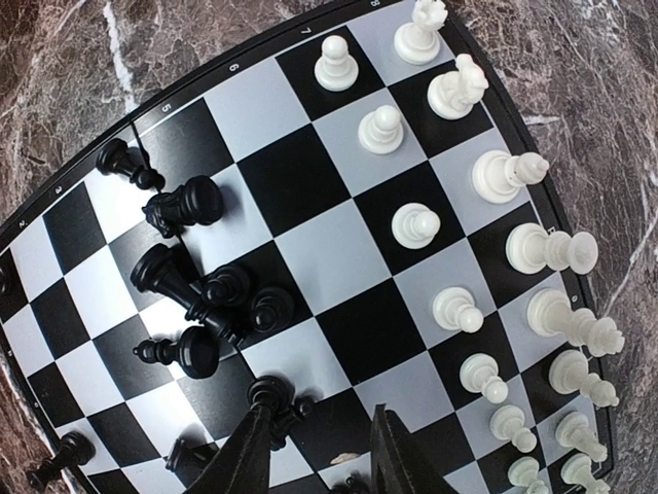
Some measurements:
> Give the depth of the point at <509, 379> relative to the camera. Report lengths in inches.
4.9 inches.
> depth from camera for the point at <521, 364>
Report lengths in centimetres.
12.4 centimetres.
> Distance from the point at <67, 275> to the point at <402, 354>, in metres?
0.147 metres.
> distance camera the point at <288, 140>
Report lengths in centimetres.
12.4 centimetres.
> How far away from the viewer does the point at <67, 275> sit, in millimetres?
131 millimetres.
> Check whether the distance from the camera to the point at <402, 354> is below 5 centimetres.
No.
